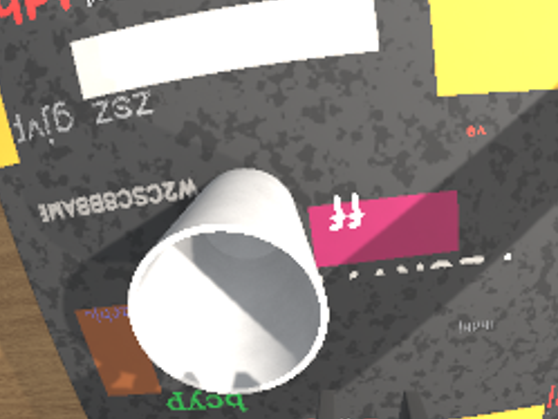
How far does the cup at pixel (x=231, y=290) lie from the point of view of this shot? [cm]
30.6 cm.
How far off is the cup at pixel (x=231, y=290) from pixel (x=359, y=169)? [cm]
10.1 cm.
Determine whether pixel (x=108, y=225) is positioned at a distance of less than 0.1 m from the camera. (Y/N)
N.
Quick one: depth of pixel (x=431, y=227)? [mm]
329 mm.
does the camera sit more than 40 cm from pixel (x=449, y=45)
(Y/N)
N.
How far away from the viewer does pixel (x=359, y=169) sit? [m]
0.316 m.
